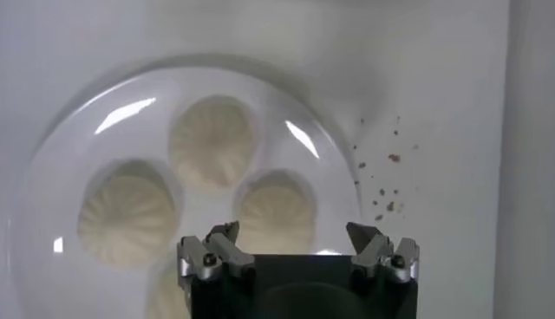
Query: Check which of the spot at pixel <506, 231> and the baozi seen at <277, 212> is farther from the camera.
Options: the baozi seen at <277, 212> | the spot at pixel <506, 231>
Result: the spot at pixel <506, 231>
Query: Check which of the spot at pixel <183, 111> and the spot at pixel <414, 234> is farther from the camera.
Options: the spot at pixel <183, 111> | the spot at pixel <414, 234>
Result: the spot at pixel <414, 234>
Query: Check which of the spot at pixel <58, 100> and the spot at pixel <349, 22> is farther from the camera.
Options: the spot at pixel <58, 100> | the spot at pixel <349, 22>
Result: the spot at pixel <349, 22>
